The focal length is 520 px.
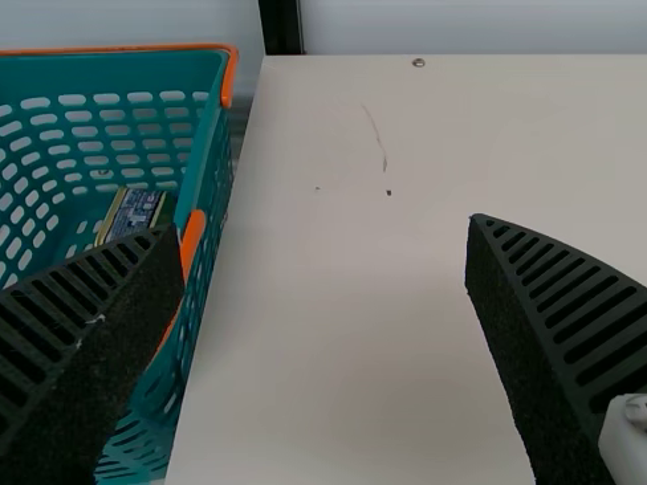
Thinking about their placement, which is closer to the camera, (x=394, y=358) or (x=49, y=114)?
(x=394, y=358)

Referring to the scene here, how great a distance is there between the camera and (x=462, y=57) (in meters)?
0.557

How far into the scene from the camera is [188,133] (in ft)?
1.832

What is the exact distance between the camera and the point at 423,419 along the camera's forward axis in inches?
11.87

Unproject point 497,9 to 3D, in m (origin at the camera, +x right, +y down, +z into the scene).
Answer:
(0.198, -0.265, 0.569)

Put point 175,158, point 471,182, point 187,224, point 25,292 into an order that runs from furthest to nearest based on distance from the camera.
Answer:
point 175,158, point 471,182, point 187,224, point 25,292

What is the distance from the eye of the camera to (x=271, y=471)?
11.38 inches

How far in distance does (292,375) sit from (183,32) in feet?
1.524

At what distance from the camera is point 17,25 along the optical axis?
623 millimetres

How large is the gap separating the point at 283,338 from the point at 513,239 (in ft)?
0.816

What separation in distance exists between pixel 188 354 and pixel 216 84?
0.709 feet

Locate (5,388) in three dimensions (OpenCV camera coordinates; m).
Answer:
(-0.049, 0.023, 0.084)

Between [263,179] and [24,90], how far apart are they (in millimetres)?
269

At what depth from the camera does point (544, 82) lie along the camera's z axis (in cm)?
52.0

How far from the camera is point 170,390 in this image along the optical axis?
1.053ft

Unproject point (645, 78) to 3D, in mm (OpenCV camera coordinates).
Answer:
(340, -173, 517)

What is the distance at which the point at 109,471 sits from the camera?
377 millimetres

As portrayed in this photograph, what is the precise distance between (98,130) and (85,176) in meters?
0.062

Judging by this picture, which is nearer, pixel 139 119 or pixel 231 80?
pixel 231 80

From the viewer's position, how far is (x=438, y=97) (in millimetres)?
509

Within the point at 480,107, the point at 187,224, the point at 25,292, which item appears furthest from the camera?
the point at 480,107

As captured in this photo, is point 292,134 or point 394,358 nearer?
point 394,358
